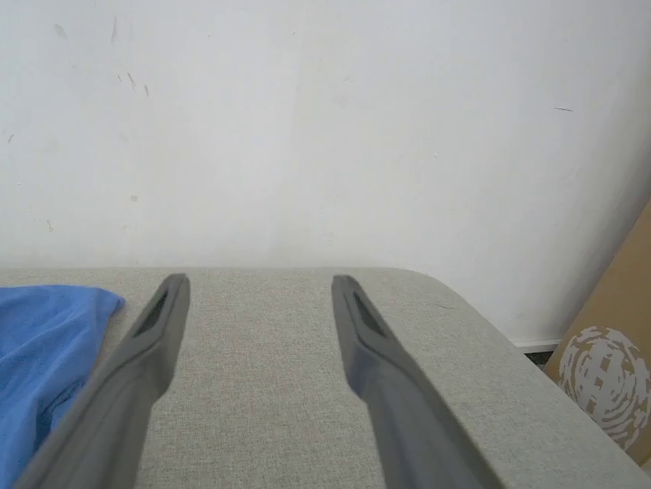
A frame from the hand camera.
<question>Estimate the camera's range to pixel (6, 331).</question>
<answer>10.2in or so.</answer>
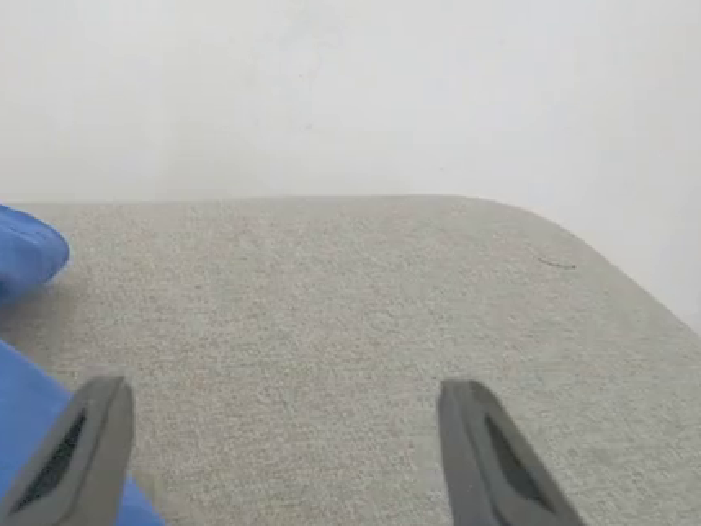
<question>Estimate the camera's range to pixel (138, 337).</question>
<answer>12.3in or so.</answer>
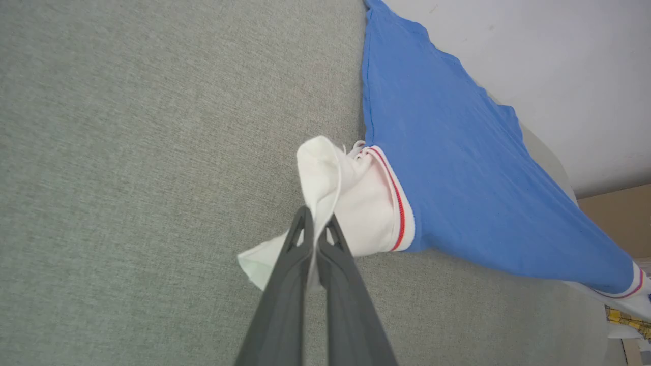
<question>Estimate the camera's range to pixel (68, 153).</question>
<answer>5.1in or so.</answer>
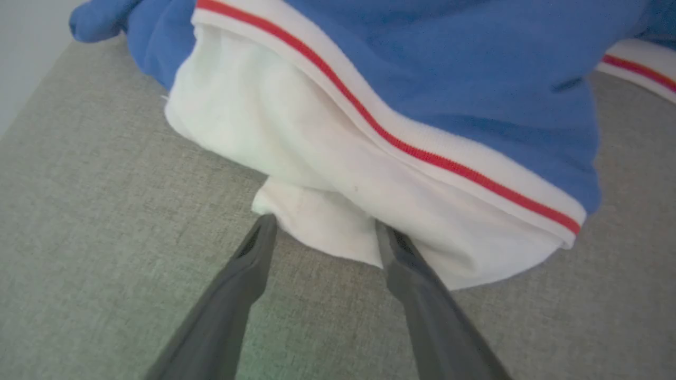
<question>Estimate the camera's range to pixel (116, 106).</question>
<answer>5.9in or so.</answer>
